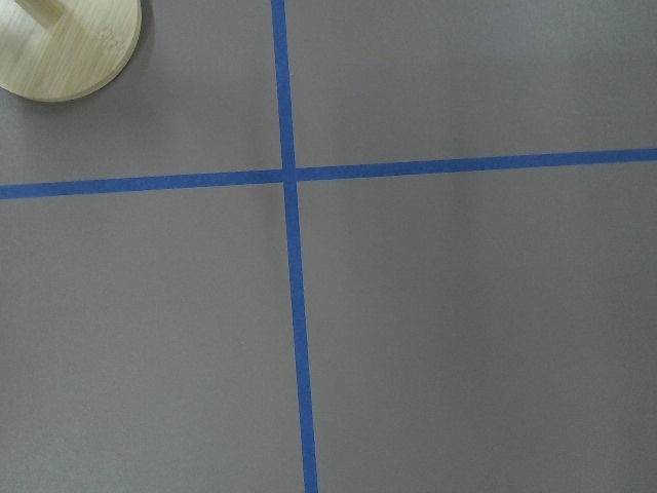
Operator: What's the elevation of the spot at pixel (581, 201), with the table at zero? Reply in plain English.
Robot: Its height is 0 millimeters.
